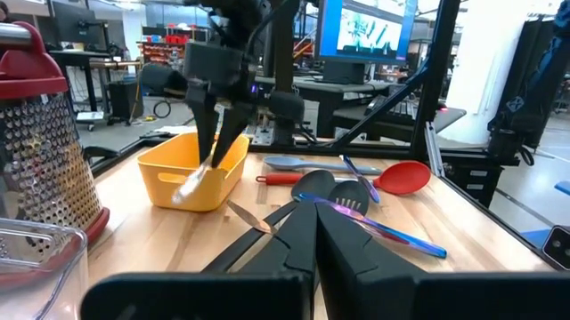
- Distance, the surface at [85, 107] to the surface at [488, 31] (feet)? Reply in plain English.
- It comes to 15.0 ft.
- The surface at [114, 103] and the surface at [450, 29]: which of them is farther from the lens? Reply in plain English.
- The surface at [114, 103] sits farther back.
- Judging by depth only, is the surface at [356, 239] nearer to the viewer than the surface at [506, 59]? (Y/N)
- Y
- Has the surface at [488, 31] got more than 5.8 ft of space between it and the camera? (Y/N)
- Y
